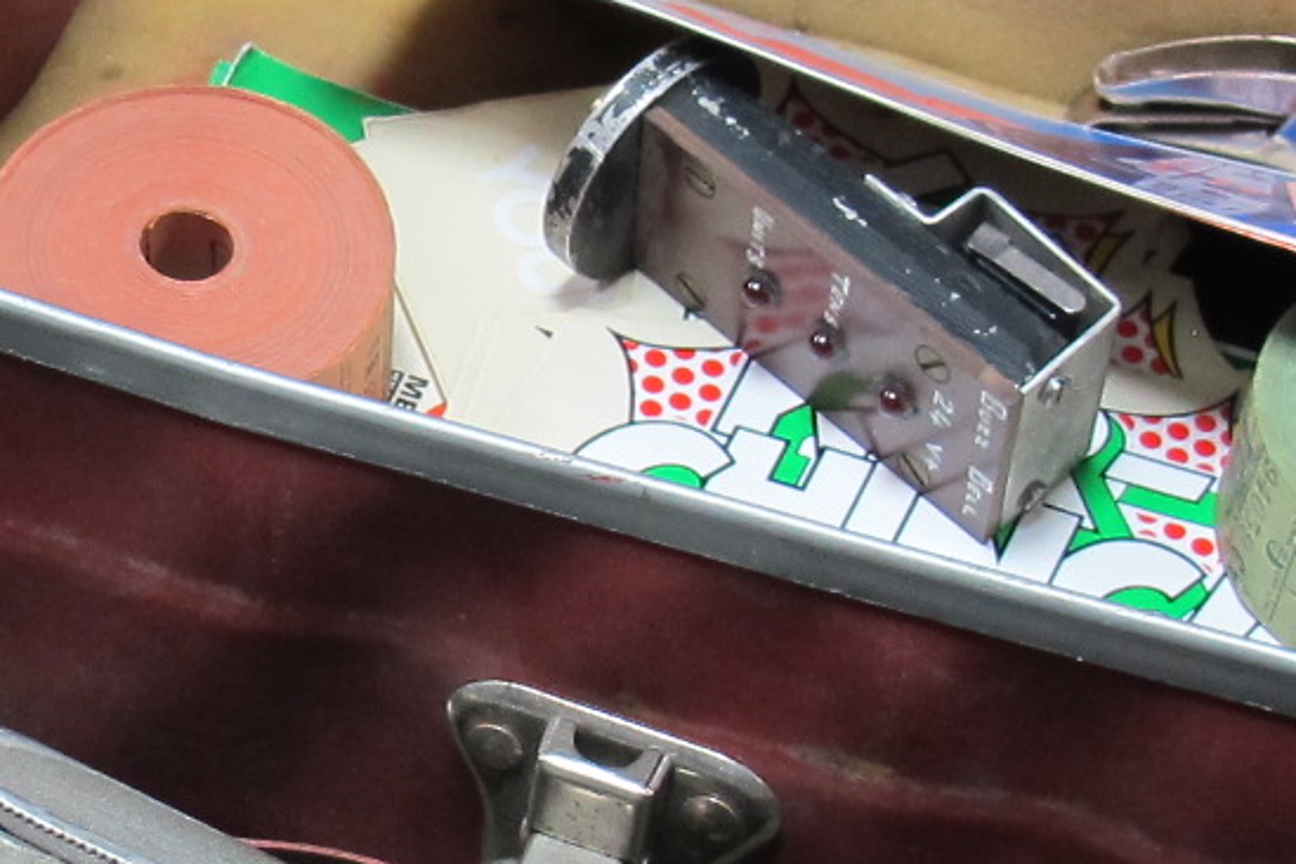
Question: The case latch clasp at (596, 841) and point (187, 12): distance? Use a full sentence.
Answer: The case latch clasp at (596, 841) and point (187, 12) sit about 0.208 m from each other.

Question: Which sits in front relative to the camera, the case latch clasp or point (187, 12)? Use a full sentence.
Answer: From the camera's viewpoint, the closer of the case latch clasp and point (187, 12) is the case latch clasp.

Question: Give the 3D distance separating point (331, 806) and the orange ticket roll at (206, 230). Use a full sentence.
Answer: The orange ticket roll at (206, 230) lies at a distance from point (331, 806) of about 0.096 m.

